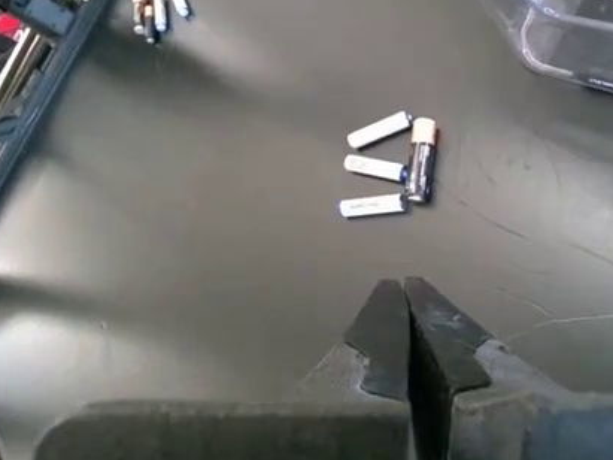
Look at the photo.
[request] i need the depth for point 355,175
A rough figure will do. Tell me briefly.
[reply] The distance from the camera to point 355,175 is 12 in.
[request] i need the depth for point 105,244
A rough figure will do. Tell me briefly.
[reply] The distance from the camera to point 105,244 is 18 in.
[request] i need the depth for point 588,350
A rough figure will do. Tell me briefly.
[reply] The distance from the camera to point 588,350 is 8 in.
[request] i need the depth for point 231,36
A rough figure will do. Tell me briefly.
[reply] The distance from the camera to point 231,36 is 17 in.
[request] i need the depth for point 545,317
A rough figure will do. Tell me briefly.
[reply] The distance from the camera to point 545,317 is 9 in.
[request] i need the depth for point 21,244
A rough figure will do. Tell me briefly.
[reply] The distance from the camera to point 21,244 is 21 in.
